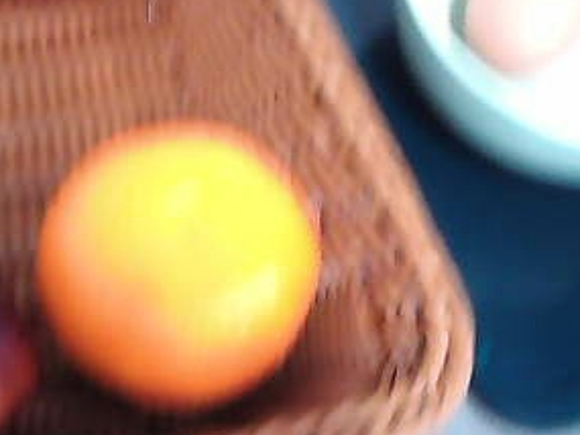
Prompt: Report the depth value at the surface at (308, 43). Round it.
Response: ~0.28 m.

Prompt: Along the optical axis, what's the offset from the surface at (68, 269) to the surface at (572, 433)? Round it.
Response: ~0.07 m.

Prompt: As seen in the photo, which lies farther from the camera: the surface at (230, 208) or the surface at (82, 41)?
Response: The surface at (82, 41).

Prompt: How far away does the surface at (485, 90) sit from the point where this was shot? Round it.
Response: ~0.29 m.

